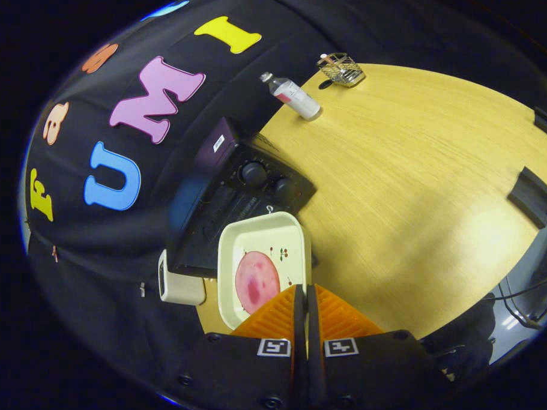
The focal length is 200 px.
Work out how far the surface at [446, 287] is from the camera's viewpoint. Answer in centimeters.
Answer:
15.2
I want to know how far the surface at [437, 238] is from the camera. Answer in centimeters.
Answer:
18.8
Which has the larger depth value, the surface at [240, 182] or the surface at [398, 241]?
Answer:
surface at [240, 182]
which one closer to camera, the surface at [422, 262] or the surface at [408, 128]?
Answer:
surface at [422, 262]
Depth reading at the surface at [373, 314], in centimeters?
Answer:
21.6
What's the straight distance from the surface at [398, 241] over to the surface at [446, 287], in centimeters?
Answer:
10.7
